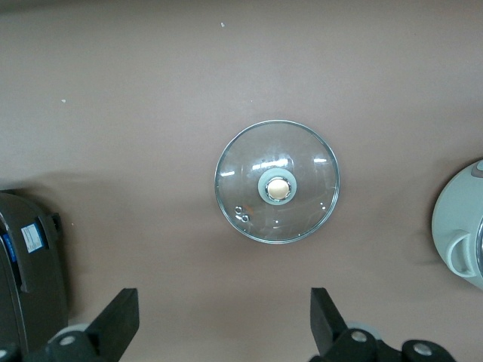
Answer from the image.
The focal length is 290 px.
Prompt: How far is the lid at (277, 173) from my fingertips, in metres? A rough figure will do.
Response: about 0.40m

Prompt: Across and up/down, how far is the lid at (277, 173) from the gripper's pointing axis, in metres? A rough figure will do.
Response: right by 0.07m / up by 0.05m

